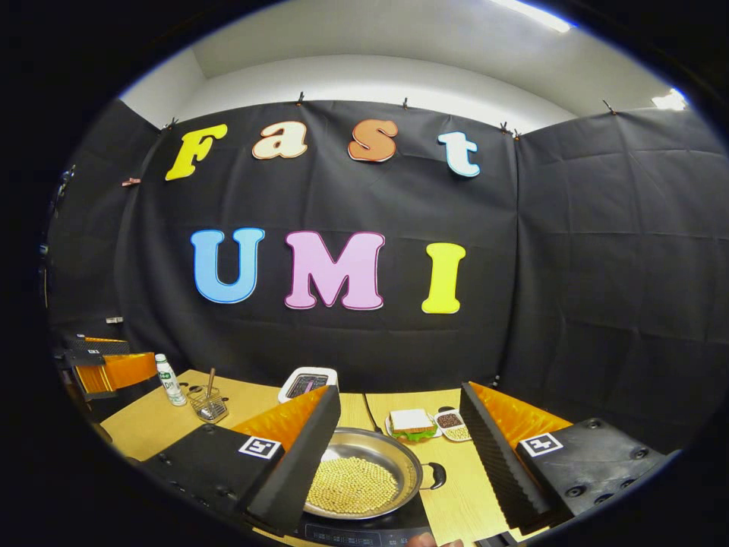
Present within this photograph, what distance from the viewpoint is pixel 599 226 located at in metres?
0.604

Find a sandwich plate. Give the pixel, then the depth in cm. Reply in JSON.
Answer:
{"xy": [411, 424], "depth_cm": 49.9}

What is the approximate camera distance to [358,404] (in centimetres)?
69.4

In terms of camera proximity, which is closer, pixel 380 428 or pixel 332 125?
pixel 380 428

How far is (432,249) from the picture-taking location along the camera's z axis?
0.966 metres

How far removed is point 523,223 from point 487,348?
27.70 inches

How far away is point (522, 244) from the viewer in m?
0.988

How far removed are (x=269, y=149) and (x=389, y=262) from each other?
0.805m

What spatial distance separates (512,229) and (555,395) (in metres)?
0.897

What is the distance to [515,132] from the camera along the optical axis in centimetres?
110.7

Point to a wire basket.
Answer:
(206, 406)

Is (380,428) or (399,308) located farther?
(399,308)

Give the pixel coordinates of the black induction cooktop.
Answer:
[367,532]

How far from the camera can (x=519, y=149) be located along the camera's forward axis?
40.34 inches

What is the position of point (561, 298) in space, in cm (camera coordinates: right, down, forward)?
(78.9, 11.1, 75.6)

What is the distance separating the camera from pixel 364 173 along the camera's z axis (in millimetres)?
974

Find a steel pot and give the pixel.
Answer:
(359, 479)

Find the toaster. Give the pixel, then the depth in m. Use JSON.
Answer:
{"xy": [307, 382], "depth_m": 0.576}

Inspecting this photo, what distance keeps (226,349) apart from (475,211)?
1.283m

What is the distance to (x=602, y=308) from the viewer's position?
1.860ft

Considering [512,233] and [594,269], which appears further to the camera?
[512,233]

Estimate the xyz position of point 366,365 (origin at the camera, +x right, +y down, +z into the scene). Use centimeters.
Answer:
(0.0, 41.0, 91.7)
